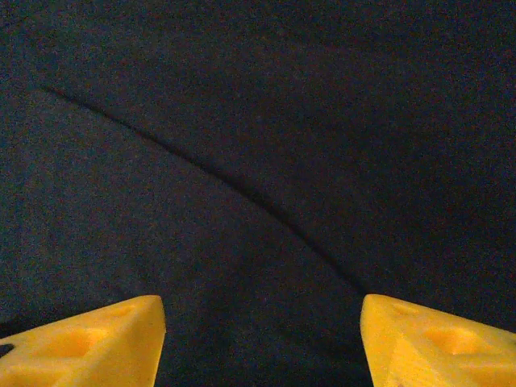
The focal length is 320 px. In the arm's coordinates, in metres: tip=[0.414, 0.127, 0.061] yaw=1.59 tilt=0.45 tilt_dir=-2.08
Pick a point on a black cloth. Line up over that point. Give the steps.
Black cloth: at (260, 169)
Going straight down, the gripper lands at: (299, 255)
Error right in the image ≈ -0.016 m
Error up in the image ≈ 0.034 m
Image right, in the arm's axes = (cos(yaw), sin(yaw)) = (cos(1.59), sin(1.59)) = (-0.019, 1.000)
Image up, in the arm's axes = (-sin(yaw), cos(yaw)) = (-1.000, -0.019)
Move = error right * image right + error up * image up = -0.016 * (-0.019, 1.000) + 0.034 * (-1.000, -0.019) = (-0.034, -0.017) m
Target = tip + move = (0.414, 0.127) + (-0.034, -0.017) = (0.380, 0.110) m
Length of the move = sqrt((-0.034)^2 + (-0.017)^2) = 0.038 m
Already lined up (within 0.02 m)? 0.038 >= 0.02, so no
